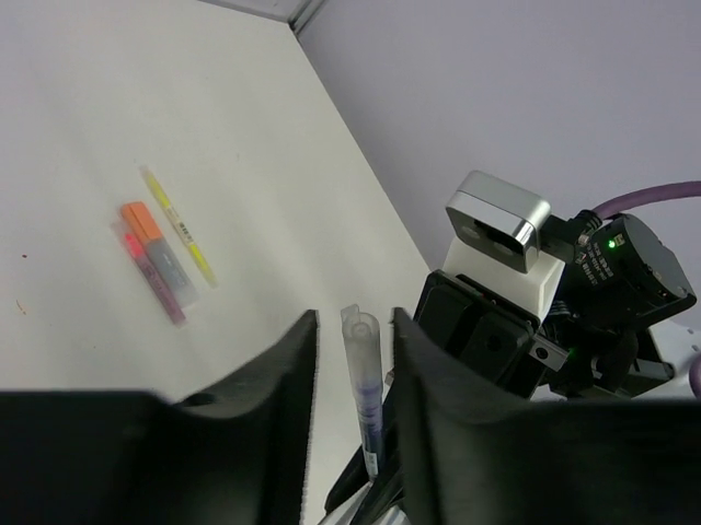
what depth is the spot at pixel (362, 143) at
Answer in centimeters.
86.2 cm
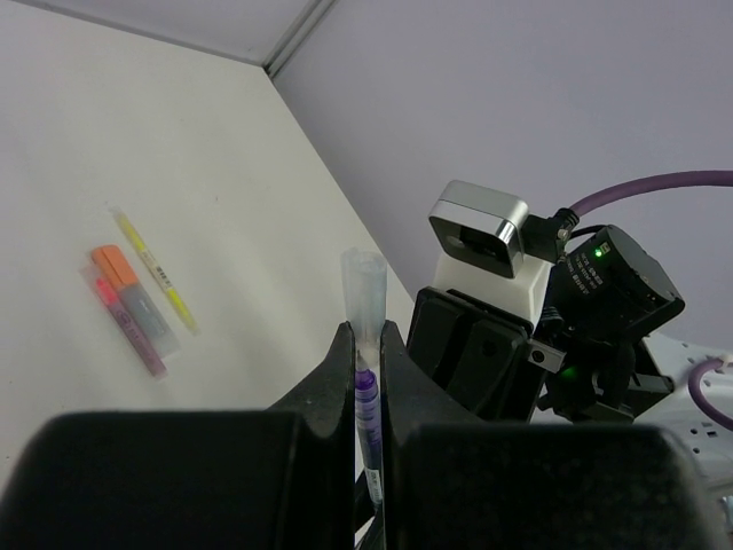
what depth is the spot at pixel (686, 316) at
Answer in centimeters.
66.1 cm
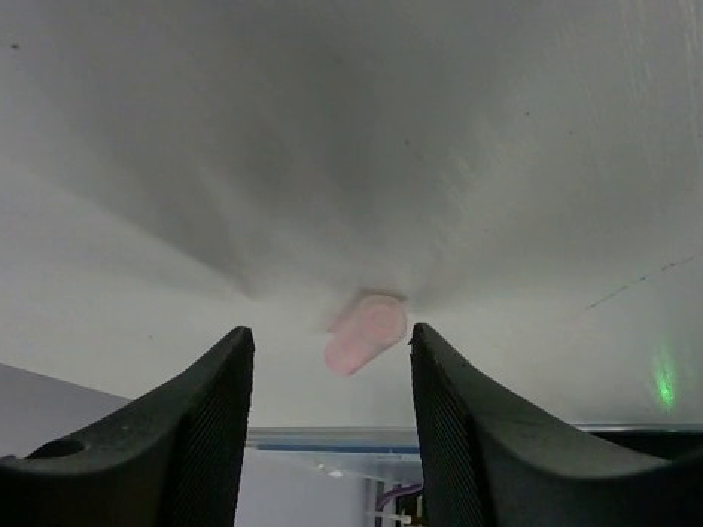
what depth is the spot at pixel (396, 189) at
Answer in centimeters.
10.3 cm
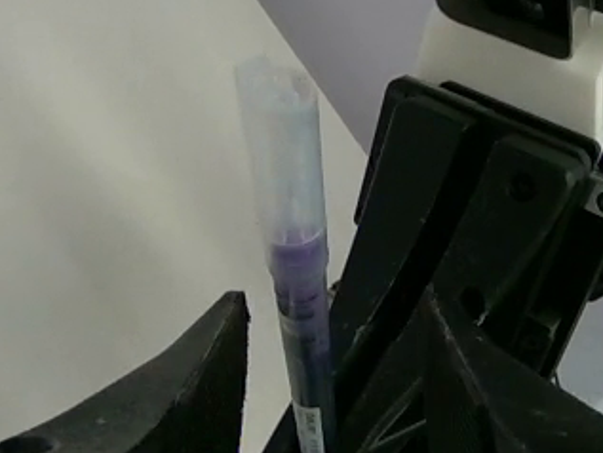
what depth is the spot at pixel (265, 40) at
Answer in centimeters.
72.4 cm
